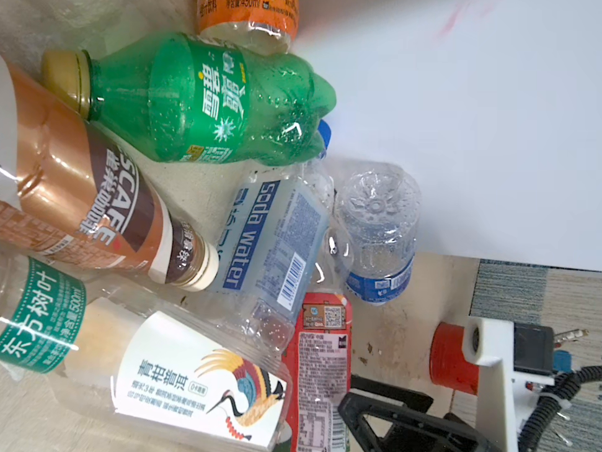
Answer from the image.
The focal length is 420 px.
Estimate the camera's range to the spot at pixel x=165, y=418. Measure in centimeters. 18
Farther one, the brown coffee bottle at pixel x=30, y=182 or the spot at pixel x=175, y=87? spot at pixel x=175, y=87
Tell me which of the spot at pixel x=206, y=438 and the spot at pixel x=377, y=298 sits nearer to the lens. spot at pixel x=206, y=438
Say the depth of the spot at pixel x=349, y=244. Measure in centimeters. 35
Checking: how far is the spot at pixel x=415, y=311 from my camera right now (centimeters)? 61
